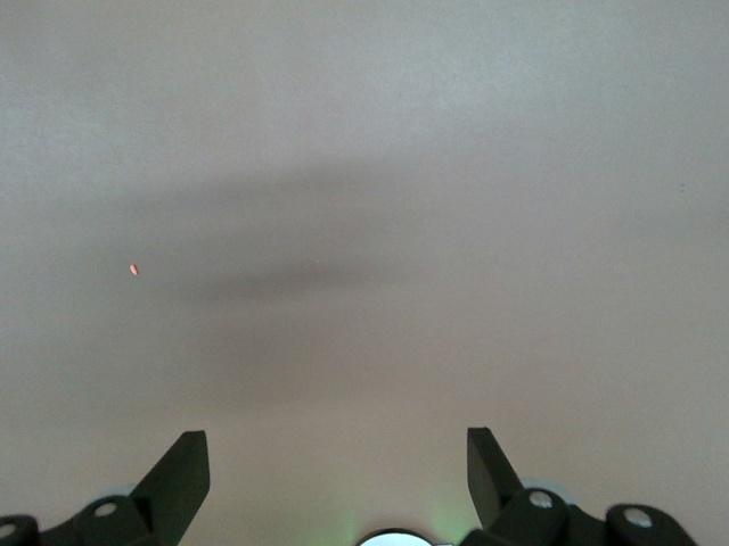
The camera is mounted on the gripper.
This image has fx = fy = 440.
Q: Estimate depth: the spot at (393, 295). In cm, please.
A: 55.7
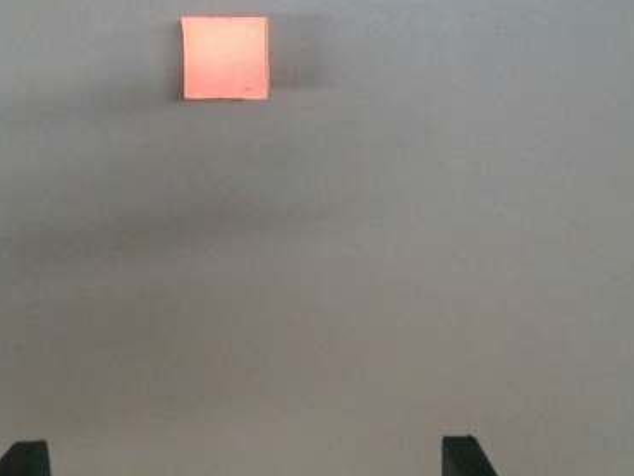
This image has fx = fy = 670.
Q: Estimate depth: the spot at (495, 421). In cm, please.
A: 67.1
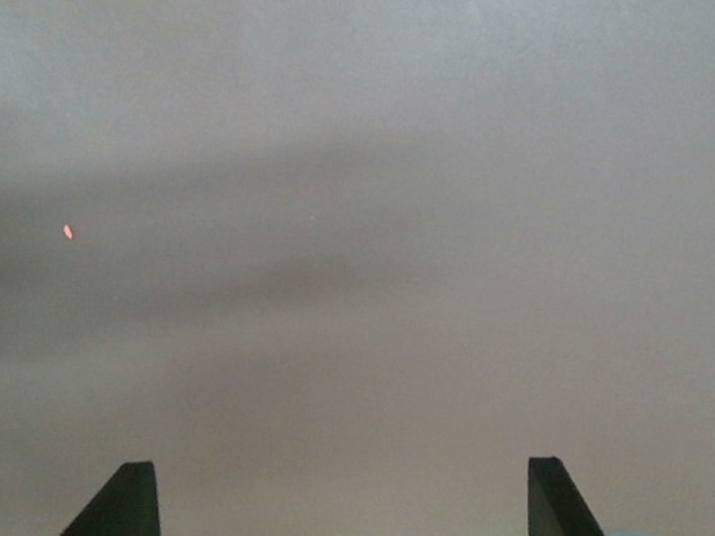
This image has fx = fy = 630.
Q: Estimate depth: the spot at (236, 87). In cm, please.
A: 55.3
